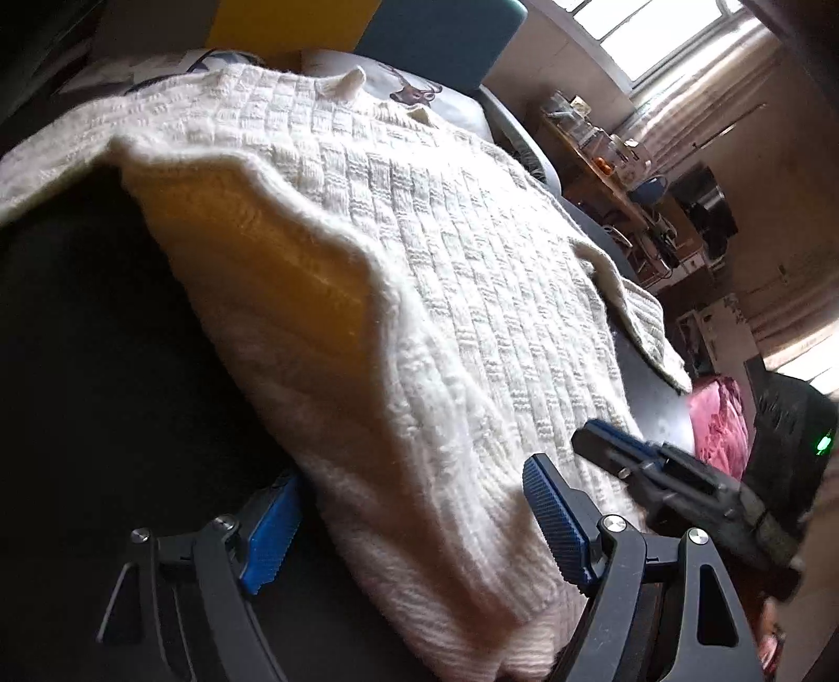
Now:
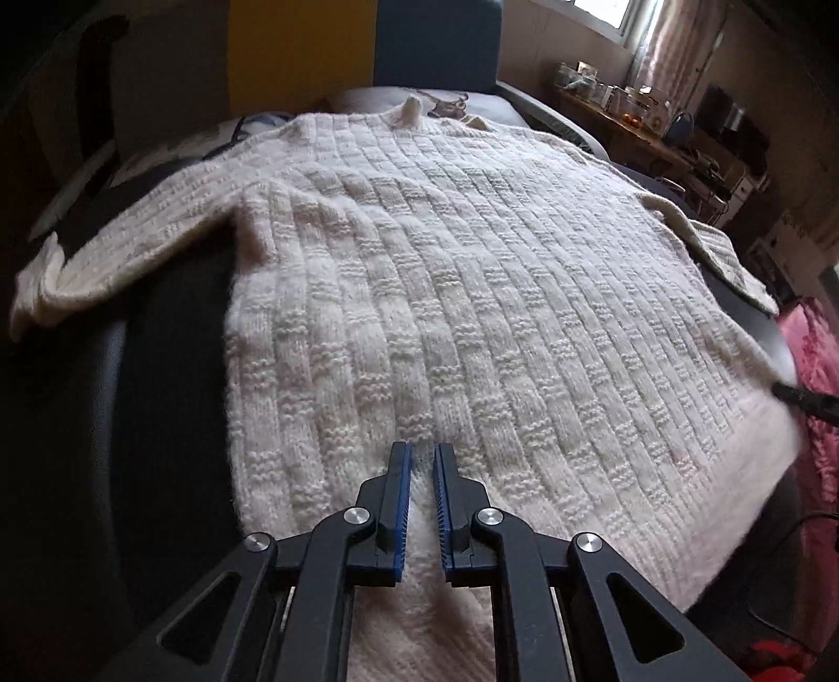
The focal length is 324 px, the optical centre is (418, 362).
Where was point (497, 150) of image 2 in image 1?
[425, 147]
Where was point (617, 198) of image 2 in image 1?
[545, 235]
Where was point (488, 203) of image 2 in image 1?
[371, 202]
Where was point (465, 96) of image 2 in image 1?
[439, 89]
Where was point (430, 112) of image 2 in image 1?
[394, 93]
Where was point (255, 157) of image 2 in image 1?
[160, 102]
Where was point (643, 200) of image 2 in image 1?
[576, 245]
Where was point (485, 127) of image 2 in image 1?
[427, 121]
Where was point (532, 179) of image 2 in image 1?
[447, 187]
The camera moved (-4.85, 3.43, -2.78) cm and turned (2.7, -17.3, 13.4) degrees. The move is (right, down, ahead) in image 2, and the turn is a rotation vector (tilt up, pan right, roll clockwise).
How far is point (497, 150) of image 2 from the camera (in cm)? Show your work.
Same point in image 1: (425, 147)
Lens distortion: too large to triangulate
Estimated depth ~ 28.7 cm
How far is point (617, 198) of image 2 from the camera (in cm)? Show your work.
Same point in image 1: (545, 235)
Lens distortion: too large to triangulate
Estimated depth ~ 29.4 cm
